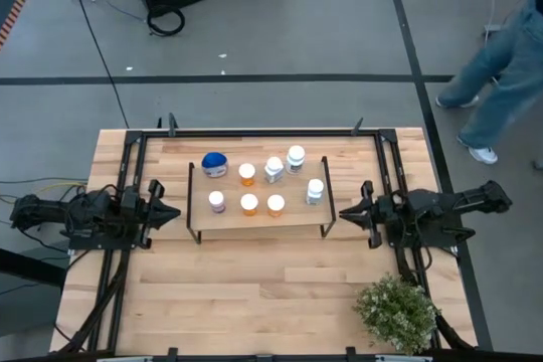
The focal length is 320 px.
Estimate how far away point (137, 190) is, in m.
0.81
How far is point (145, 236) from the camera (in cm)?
80.0
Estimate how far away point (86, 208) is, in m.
0.76
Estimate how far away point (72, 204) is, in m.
0.87
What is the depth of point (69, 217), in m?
0.87
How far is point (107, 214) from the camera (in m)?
0.80
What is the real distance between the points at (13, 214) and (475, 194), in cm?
128.7
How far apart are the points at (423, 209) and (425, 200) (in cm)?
2.4
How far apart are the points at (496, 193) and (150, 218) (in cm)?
92.2
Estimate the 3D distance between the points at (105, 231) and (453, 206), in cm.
95.6
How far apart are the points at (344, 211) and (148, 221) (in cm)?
51.2
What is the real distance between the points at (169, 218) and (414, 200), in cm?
61.2
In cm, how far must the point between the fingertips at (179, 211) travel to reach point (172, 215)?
2.0
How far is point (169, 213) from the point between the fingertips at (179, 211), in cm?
2.5
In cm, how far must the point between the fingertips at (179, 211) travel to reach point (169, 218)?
3.2
